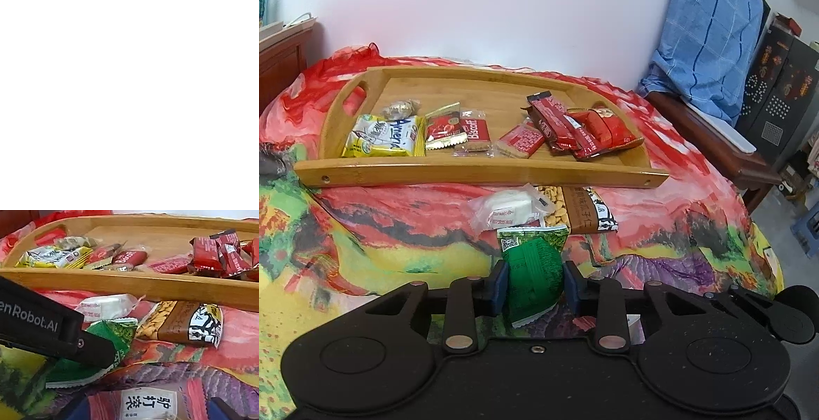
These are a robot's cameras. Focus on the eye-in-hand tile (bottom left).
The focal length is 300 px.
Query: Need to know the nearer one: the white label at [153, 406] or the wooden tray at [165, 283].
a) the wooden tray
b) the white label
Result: b
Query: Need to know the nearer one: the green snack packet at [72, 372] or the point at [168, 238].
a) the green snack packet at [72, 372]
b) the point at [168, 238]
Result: a
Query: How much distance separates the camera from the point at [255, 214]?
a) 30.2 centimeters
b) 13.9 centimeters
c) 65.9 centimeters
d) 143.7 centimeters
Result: c
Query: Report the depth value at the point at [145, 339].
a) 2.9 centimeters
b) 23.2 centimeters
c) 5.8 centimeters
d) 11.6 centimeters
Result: b
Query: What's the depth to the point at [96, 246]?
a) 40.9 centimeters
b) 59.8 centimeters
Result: a
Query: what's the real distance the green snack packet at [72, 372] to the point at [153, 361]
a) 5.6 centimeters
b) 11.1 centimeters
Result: a
